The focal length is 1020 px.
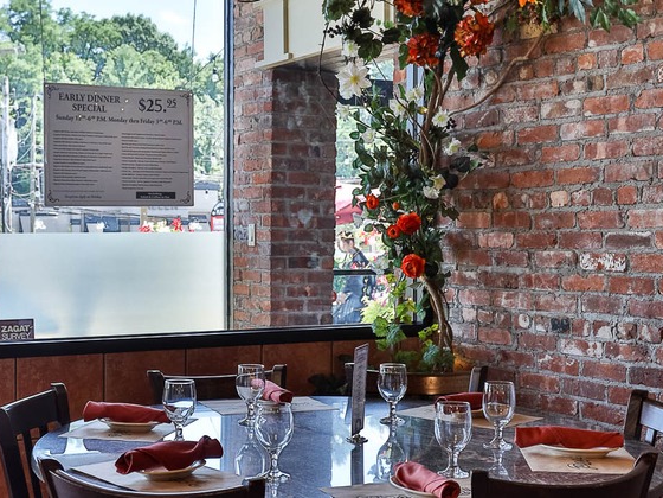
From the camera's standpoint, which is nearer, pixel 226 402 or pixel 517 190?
pixel 226 402

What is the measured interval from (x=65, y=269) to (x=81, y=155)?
0.40 metres

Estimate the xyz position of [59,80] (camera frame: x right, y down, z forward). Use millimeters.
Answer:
(-947, -589, 3521)

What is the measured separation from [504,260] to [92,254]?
1471 mm

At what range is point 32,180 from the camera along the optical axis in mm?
3477

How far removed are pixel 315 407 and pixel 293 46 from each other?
158cm

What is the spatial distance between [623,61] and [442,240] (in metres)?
1.04

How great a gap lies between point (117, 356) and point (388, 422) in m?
1.07

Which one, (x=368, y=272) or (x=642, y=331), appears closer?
(x=642, y=331)

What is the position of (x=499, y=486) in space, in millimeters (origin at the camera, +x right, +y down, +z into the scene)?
(283, 401, 1745)

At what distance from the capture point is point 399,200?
3.80 meters

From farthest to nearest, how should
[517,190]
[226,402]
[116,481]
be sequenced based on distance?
[517,190] > [226,402] > [116,481]

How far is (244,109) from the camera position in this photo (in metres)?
3.93

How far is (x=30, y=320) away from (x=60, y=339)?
0.42 ft

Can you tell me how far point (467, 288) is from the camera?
12.8 feet

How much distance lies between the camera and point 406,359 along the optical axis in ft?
12.6

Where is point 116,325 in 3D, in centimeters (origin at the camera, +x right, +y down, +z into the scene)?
(-76, 27, 357)

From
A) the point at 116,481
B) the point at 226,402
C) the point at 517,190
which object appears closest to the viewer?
the point at 116,481

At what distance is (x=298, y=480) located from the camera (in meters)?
2.14

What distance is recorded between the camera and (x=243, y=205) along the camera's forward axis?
3.94 meters

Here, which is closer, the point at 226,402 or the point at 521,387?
the point at 226,402

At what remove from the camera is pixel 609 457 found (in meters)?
2.34

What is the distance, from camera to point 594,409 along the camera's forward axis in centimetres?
340
